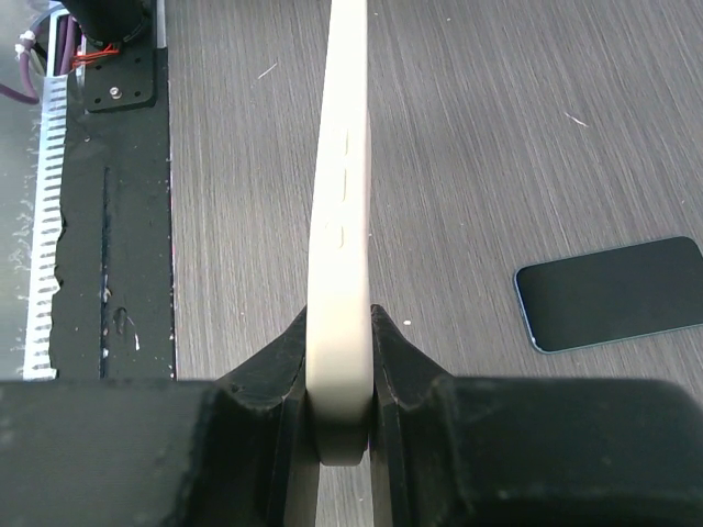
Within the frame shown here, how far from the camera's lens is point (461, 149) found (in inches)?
15.04

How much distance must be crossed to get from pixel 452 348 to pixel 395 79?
25.5cm

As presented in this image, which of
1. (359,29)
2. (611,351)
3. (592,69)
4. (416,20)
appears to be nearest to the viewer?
(359,29)

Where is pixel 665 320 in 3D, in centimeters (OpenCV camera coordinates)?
(23.7, 4.3, 32.4)

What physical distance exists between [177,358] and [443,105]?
1.051ft

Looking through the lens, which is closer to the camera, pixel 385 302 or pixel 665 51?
pixel 385 302

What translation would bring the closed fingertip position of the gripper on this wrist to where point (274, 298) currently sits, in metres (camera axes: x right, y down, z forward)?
(-0.062, 0.011, 0.206)

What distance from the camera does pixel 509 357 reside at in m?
0.329

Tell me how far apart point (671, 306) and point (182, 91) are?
0.468 meters

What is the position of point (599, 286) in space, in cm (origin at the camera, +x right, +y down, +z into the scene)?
(19.3, 1.8, 33.5)

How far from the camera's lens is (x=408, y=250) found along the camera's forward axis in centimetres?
35.9

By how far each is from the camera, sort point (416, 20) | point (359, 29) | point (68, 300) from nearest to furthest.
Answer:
point (359, 29), point (68, 300), point (416, 20)

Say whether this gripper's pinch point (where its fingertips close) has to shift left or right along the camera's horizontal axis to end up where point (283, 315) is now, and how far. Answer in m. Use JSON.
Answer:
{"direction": "left", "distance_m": 0.054}

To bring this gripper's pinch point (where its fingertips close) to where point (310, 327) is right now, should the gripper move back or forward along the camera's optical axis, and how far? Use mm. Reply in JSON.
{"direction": "back", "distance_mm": 69}

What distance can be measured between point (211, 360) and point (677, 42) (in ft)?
1.666

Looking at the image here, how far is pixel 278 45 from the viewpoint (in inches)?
16.88

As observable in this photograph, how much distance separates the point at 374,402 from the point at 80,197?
41.1 centimetres

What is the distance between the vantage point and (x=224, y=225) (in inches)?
14.83

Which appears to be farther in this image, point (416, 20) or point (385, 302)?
point (416, 20)

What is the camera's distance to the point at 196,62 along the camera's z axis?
430 mm

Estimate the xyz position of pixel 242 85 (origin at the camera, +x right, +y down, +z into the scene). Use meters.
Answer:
(-0.108, -0.174, 0.418)

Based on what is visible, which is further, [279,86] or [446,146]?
[279,86]

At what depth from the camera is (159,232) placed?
0.379 meters

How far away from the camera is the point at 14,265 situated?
0.376 m

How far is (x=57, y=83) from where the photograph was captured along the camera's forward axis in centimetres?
43.2

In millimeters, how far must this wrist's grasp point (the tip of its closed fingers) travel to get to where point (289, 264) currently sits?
220

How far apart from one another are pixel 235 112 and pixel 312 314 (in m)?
0.377
